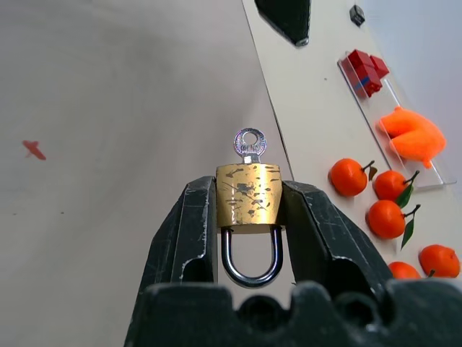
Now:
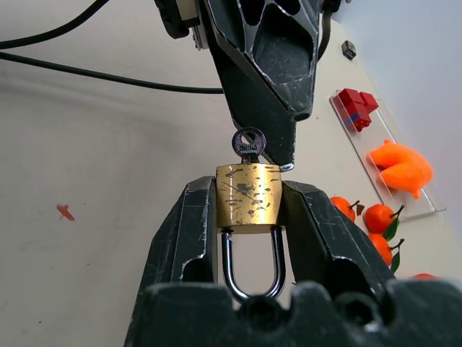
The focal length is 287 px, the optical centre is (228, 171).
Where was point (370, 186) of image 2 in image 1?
[380, 154]
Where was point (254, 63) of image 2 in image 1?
moved
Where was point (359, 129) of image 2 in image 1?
[369, 94]
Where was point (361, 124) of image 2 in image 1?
[371, 89]
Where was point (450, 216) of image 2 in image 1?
[460, 190]
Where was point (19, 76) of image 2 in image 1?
out of view
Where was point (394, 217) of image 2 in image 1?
[407, 184]
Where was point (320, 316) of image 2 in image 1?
on the gripper
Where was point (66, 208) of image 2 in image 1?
[36, 145]
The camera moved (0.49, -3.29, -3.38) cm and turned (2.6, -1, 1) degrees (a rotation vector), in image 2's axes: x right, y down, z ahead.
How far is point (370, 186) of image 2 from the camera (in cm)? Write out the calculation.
Same point in image 1: (380, 154)
Lens distortion: small
Corrected for the turn = (380, 154) rotated by (-2.6, 1, -1) degrees = (386, 164)
Shift in y = 164 − 186 = -22 px
Pixels from centre = 164 − 171 = -7 px
Depth = (focal length × move down − pixels from centre × move ahead) ÷ shift = (287 × (-3.29) − (-7) × (-3.38)) ÷ (-22) = (-944.23 − 23.66) ÷ (-22) = -967.89 ÷ (-22) = 44.0 cm
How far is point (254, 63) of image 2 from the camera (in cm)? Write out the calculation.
Same point in image 1: it moved, so can't triangulate
Depth by eye ≈ 8.2 cm
